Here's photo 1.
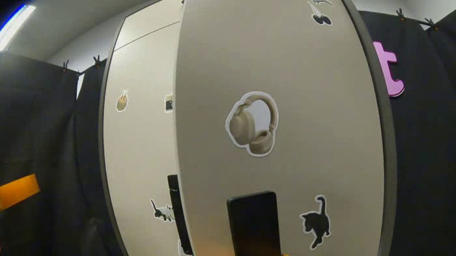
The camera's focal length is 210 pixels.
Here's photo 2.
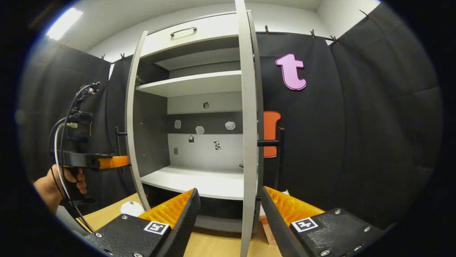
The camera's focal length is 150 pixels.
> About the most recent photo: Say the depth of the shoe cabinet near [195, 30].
16.0 inches.
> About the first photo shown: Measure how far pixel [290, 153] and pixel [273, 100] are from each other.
1.8 inches.
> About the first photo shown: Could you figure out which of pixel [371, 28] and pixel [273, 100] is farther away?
Pixel [371, 28].
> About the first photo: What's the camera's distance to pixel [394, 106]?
22.5 inches.
